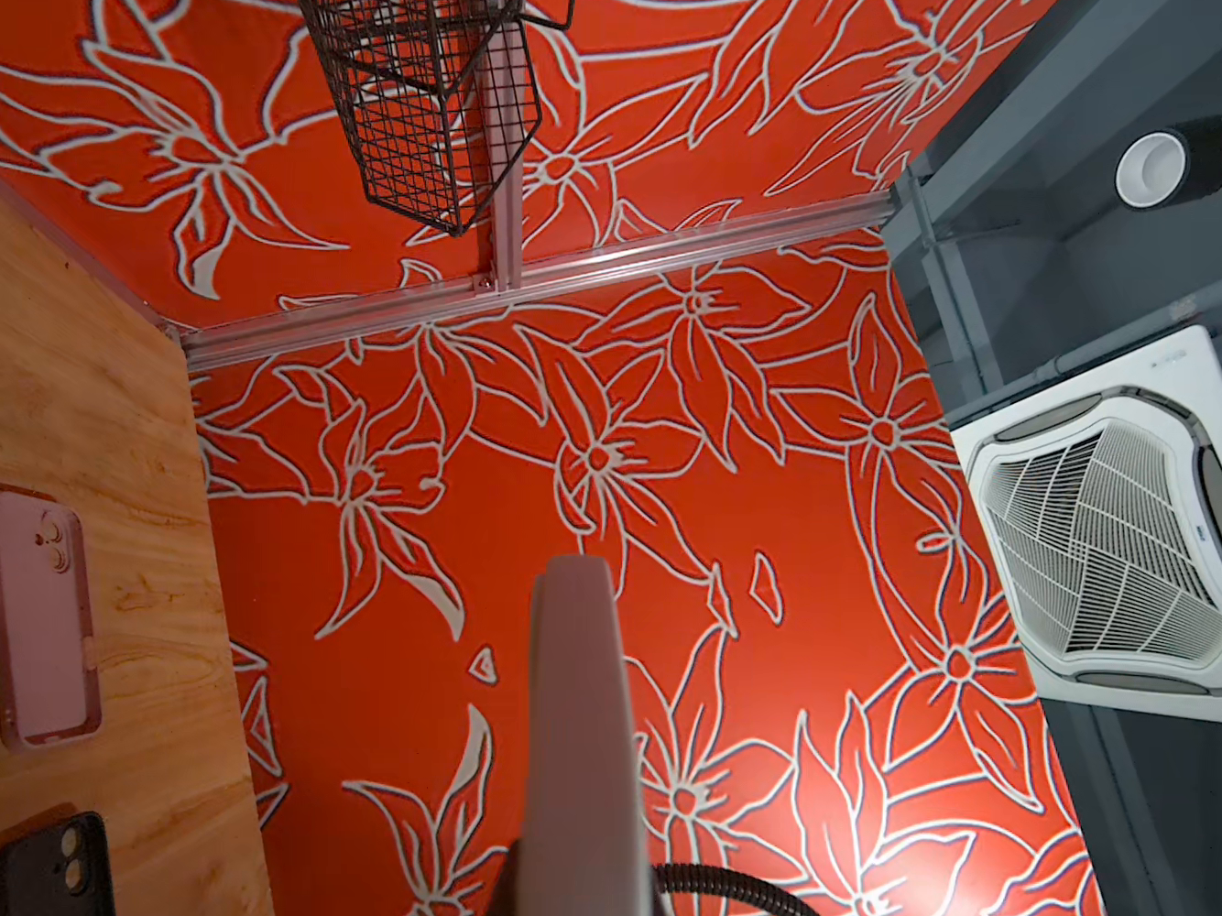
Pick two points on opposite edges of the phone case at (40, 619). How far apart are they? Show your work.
Physical size: about 15.1 cm
Opposite edges: (29, 493), (52, 743)
Apparent size = sqrt((52 - 29)^2 + (743 - 493)^2) = 251 px
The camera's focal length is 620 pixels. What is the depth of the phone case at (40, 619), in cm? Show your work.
Distance from the camera = focal length * physical size / apparent size = 620 * 15.1 / 251 = 37.3 cm
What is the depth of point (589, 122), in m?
0.592
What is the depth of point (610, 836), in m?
0.065
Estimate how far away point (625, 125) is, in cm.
60.9
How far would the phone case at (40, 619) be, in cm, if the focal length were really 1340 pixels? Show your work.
Distance from the camera = focal length * physical size / apparent size = 1340 * 15.1 / 251 = 80.6 cm
